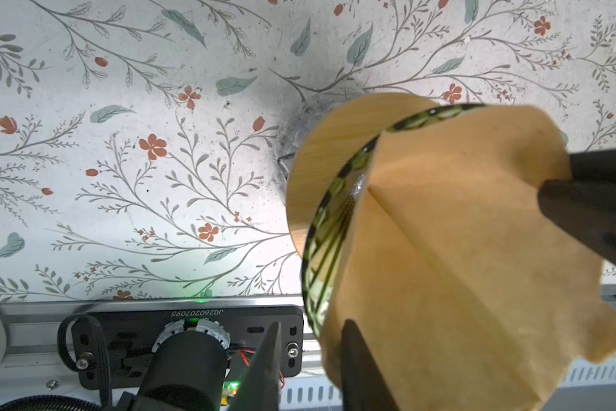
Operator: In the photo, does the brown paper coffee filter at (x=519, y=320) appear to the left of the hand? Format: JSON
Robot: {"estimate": false}
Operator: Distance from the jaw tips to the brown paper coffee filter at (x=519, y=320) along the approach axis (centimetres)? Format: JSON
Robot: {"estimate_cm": 0.9}
